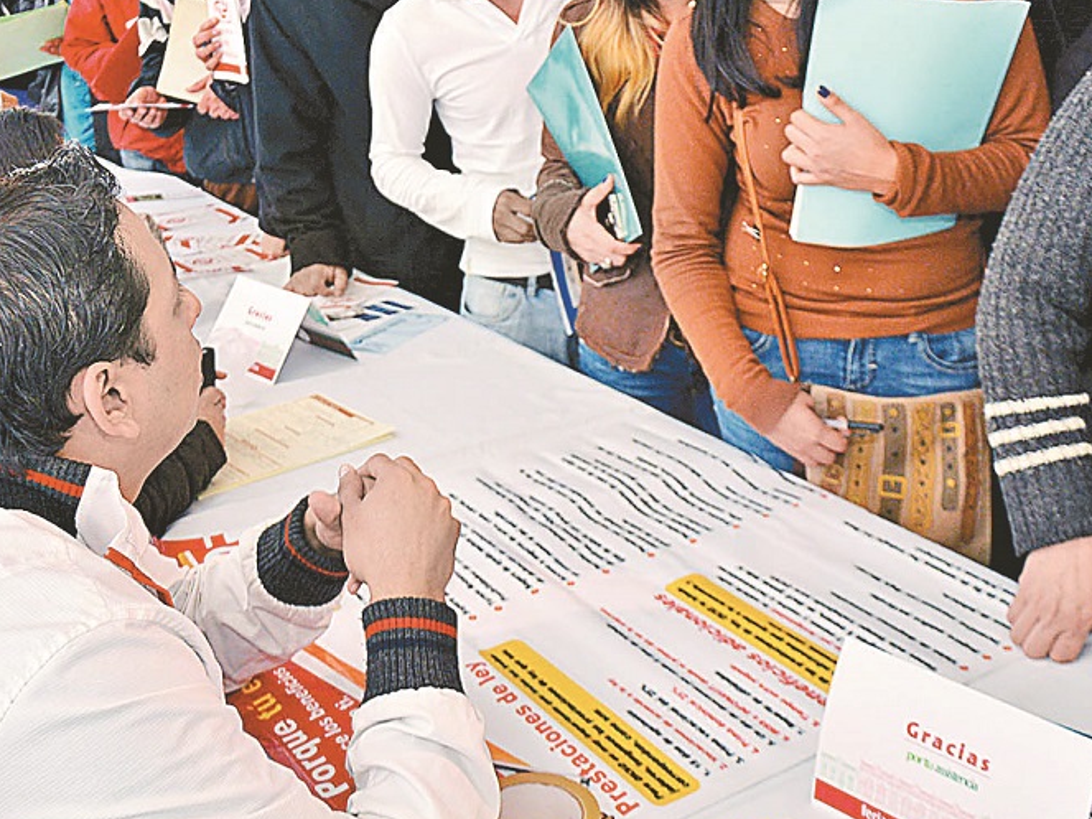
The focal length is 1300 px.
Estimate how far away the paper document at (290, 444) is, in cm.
170.7
